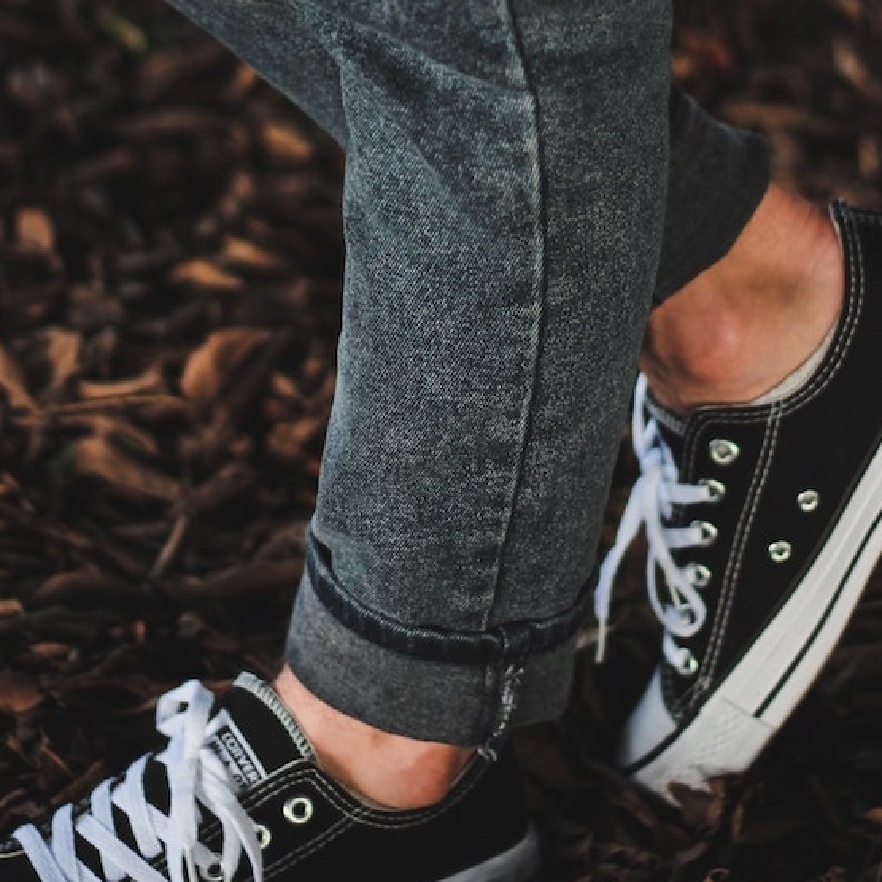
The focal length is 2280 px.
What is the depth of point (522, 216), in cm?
73.2
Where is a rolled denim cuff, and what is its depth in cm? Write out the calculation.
Position in the image: (426, 668)
Opposite edges: (290, 642), (566, 690)
Size in the image = sqrt((566 - 290)^2 + (690 - 642)^2) = 280 px
Physical size ≈ 10.2 cm
Distance = focal length * physical size / size in the image = 2280 * 10.2 / 280 = 83.1 cm
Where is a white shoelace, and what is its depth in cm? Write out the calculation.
Position in the image: (660, 542)
Opposite edges: (644, 377), (676, 669)
Size in the image = sqrt((676 - 644)^2 + (669 - 377)^2) = 294 px
Physical size ≈ 12.5 cm
Distance = focal length * physical size / size in the image = 2280 * 12.5 / 294 = 96.9 cm
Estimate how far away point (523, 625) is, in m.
0.820
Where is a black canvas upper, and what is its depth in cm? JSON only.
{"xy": [809, 436], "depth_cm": 93.5}
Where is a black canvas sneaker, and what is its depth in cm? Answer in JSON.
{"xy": [191, 881], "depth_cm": 87.7}
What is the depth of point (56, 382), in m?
1.178
